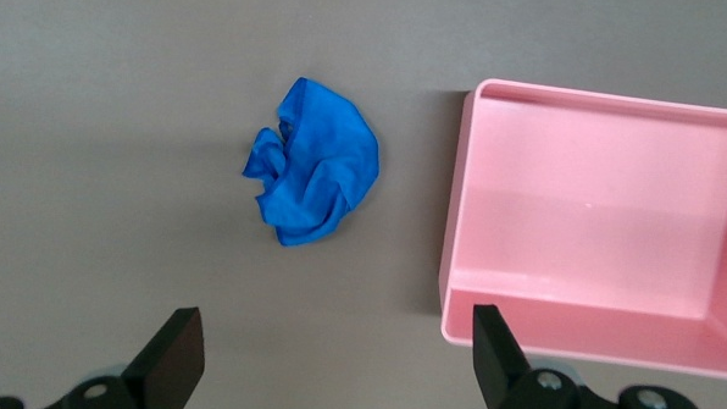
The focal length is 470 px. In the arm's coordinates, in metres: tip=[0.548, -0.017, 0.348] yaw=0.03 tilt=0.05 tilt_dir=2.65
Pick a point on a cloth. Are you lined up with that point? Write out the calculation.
Cloth: at (318, 171)
Going straight down, the gripper lands at: (368, 170)
Offset right in the image ≈ -0.052 m
Offset up in the image ≈ 0.002 m
Image right, in the arm's axes = (cos(yaw), sin(yaw)) = (cos(0.03), sin(0.03)) = (1.000, 0.030)
Image up, in the arm's axes = (-sin(yaw), cos(yaw)) = (-0.030, 1.000)
Move = offset right × image right + offset up × image up = -0.052 × (1.000, 0.030) + 0.002 × (-0.030, 1.000) = (-0.052, 0.000) m
New position = tip + move = (0.548, -0.017) + (-0.052, 0.000) = (0.496, -0.017) m
Distance to move = √((-0.052)² + 0.000²) = 0.052 m
Lined up (within 0.02 m)? 0.052 ≥ 0.02, so no
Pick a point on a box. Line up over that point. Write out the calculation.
Box: at (603, 214)
Going straight down, the gripper lands at: (368, 170)
Offset right in the image ≈ 0.255 m
Offset up in the image ≈ -0.053 m
Image right, in the arm's axes = (cos(yaw), sin(yaw)) = (cos(0.03), sin(0.03)) = (1.000, 0.030)
Image up, in the arm's axes = (-sin(yaw), cos(yaw)) = (-0.030, 1.000)
Move = offset right × image right + offset up × image up = 0.255 × (1.000, 0.030) + (-0.053) × (-0.030, 1.000) = (0.257, -0.045) m
New position = tip + move = (0.548, -0.017) + (0.257, -0.045) = (0.805, -0.062) m
Distance to move = √(0.257² + (-0.045)²) = 0.261 m
Lined up before moving (within 0.02 m)? 0.261 ≥ 0.02, so no
